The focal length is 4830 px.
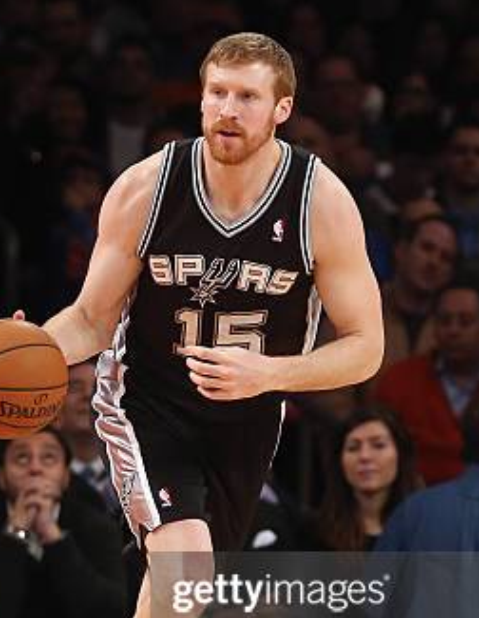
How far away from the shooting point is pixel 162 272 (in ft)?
39.6

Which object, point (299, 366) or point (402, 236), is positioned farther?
point (402, 236)

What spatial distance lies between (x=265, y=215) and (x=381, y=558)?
555 cm

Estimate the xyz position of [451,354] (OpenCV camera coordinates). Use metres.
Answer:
(0.88, 0.19, 20.00)

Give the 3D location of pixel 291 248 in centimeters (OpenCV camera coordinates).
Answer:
(13, -15, 1202)

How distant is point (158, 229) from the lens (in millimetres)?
12092

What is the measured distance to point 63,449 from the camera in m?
17.8

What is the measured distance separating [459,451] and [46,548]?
2.52m

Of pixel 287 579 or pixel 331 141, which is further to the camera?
pixel 331 141

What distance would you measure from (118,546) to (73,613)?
0.48 metres

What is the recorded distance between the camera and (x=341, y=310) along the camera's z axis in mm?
11929

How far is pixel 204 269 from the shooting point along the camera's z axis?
1202cm

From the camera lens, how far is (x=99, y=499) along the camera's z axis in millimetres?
18327

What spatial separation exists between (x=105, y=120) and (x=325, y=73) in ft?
3.81

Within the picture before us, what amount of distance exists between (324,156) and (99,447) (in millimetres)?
3734

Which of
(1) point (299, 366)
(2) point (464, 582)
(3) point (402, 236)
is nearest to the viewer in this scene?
(1) point (299, 366)

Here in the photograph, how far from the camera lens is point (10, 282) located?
71.9 ft

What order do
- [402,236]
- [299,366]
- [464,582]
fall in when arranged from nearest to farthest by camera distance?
[299,366], [464,582], [402,236]

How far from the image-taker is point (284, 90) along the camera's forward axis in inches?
473

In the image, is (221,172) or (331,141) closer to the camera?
(221,172)

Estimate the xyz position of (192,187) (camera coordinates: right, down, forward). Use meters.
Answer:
(-0.12, -0.31, 12.14)

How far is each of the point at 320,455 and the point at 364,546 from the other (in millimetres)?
3452

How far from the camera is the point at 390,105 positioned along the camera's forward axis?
1036 inches
